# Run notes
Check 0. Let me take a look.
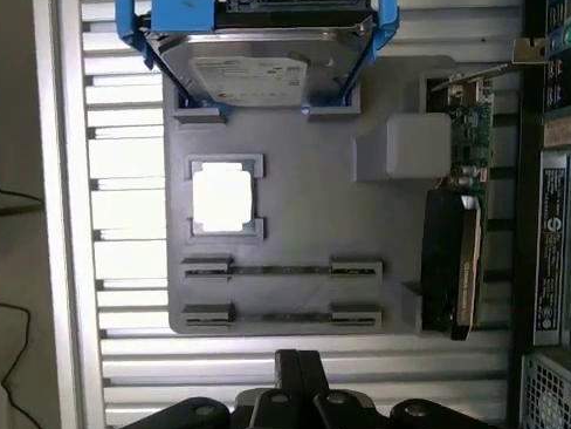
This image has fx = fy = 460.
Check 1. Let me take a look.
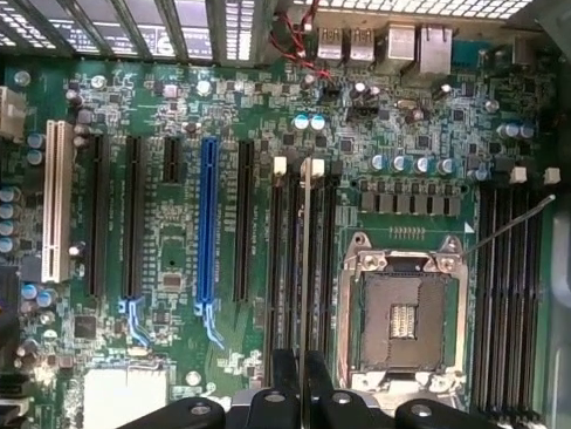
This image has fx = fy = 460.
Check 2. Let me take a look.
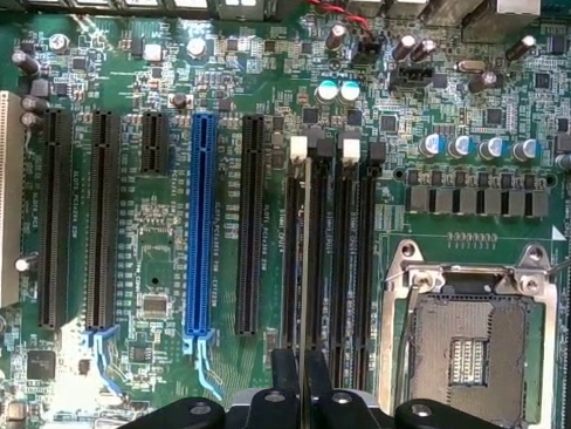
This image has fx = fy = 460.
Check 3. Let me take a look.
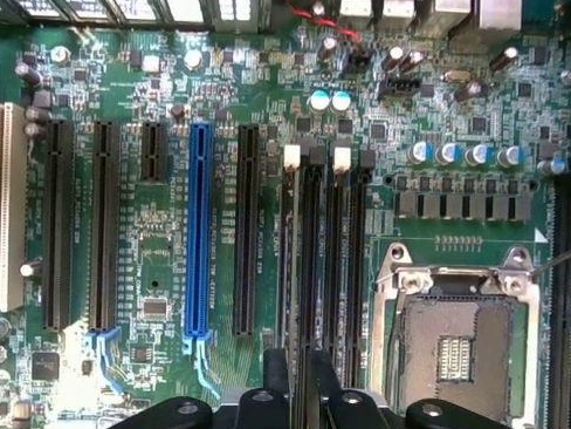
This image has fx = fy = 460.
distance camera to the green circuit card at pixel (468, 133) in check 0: 29cm
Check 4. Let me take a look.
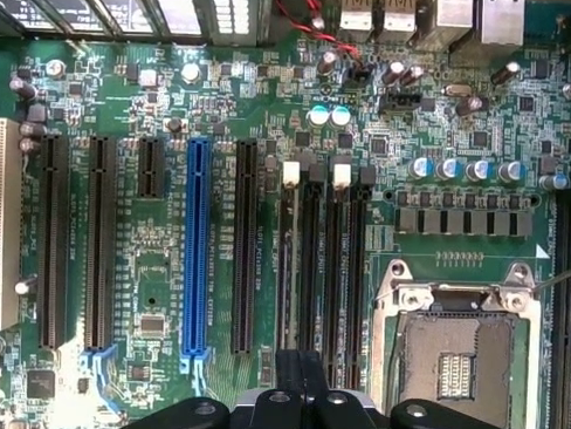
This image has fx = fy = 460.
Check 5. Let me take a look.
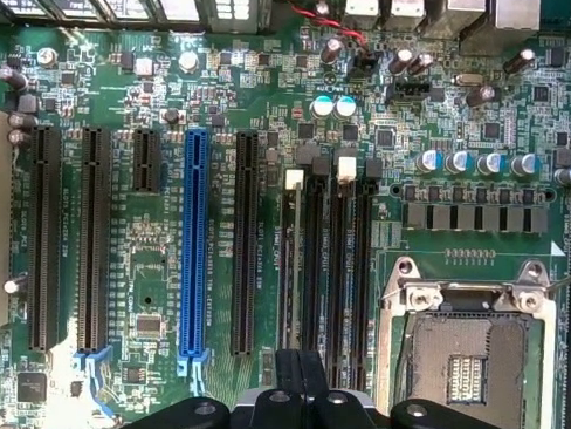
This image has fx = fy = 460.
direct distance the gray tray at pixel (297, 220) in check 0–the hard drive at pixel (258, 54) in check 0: 15cm
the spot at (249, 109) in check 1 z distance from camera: 26cm
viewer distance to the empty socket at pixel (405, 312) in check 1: 27cm
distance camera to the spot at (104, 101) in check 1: 25cm
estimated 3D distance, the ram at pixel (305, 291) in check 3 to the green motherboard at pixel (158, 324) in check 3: 7cm
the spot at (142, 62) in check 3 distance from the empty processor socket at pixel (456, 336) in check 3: 19cm
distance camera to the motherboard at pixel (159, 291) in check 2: 19cm
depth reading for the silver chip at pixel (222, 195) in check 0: 33cm
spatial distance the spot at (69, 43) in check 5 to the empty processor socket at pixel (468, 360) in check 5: 21cm
